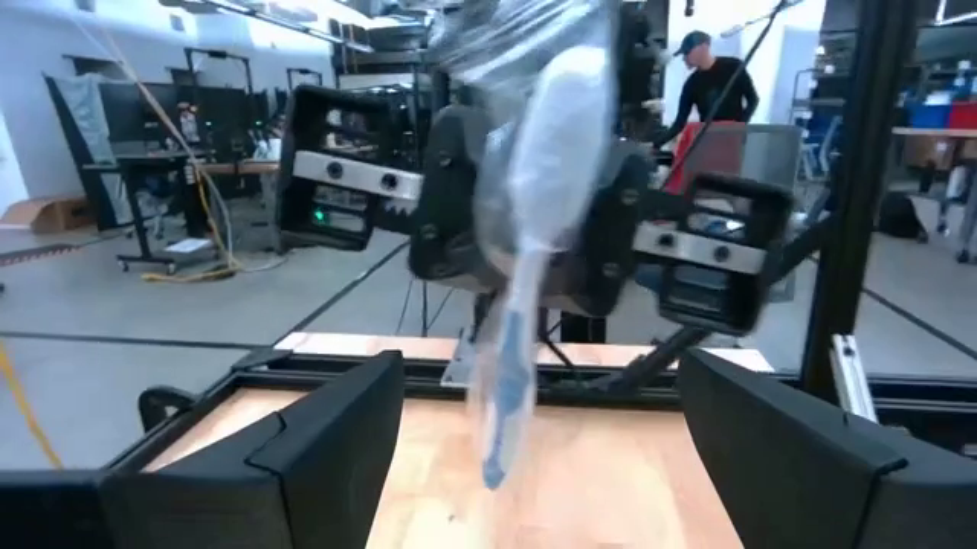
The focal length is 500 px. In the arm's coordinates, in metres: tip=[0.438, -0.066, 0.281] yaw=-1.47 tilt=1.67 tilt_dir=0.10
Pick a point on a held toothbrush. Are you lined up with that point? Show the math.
Held toothbrush: pixel (527, 214)
Spot straight below the gripper: below the image
Gap right in the image ≈ -0.002 m
Gap up in the image ≈ 0.007 m
Image right, in the arm's axes = (cos(yaw), sin(yaw)) = (cos(-1.47), sin(-1.47)) = (0.101, -0.995)
Image up, in the arm's axes = (-sin(yaw), cos(yaw)) = (0.995, 0.101)
Move = gap right * image right + gap up * image up = -0.002 * (0.101, -0.995) + 0.007 * (0.995, 0.101) = (0.007, 0.003) m
New position = tip + move = (0.438, -0.066) + (0.007, 0.003) = (0.445, -0.063) m
Distance to move = sqrt(0.007^2 + 0.003^2) = 0.008 m
Lined up (within 0.02 m)? 0.008 < 0.02, so yes
